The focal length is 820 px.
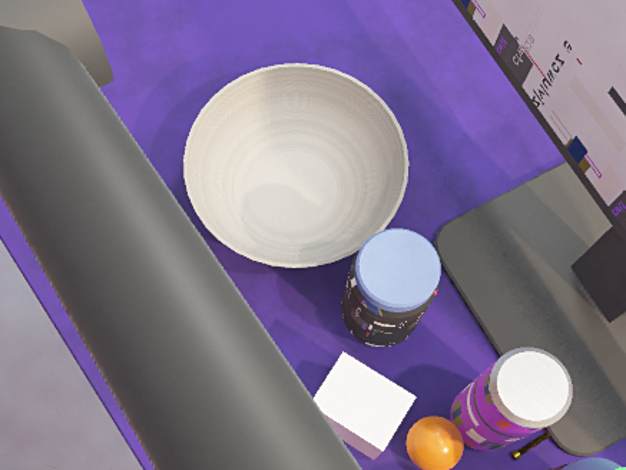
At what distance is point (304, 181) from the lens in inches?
28.56

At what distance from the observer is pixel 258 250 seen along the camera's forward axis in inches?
26.71

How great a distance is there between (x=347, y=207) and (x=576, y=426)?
10.06 inches

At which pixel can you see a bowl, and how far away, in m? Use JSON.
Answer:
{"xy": [295, 165], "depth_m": 0.731}

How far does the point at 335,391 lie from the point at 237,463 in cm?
37.1

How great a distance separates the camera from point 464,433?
24.68 inches

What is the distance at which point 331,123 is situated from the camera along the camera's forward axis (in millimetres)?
730

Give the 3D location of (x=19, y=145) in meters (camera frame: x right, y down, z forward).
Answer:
(-0.109, -0.033, 0.301)

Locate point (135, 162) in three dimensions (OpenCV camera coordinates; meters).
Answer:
(-0.066, -0.027, 0.304)

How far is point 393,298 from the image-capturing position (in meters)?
0.576

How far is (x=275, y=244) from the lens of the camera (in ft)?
2.282

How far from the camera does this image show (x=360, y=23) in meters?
0.791

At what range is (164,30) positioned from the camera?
0.781 m
